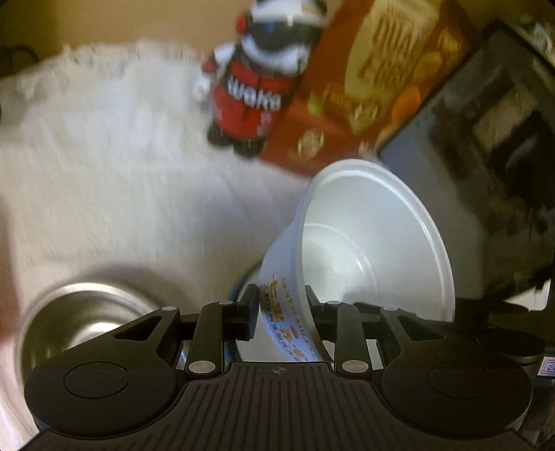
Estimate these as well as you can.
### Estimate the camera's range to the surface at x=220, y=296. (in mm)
274

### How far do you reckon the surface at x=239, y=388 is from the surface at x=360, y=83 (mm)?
294

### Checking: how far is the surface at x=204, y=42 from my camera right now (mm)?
284

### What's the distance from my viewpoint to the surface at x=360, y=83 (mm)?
246

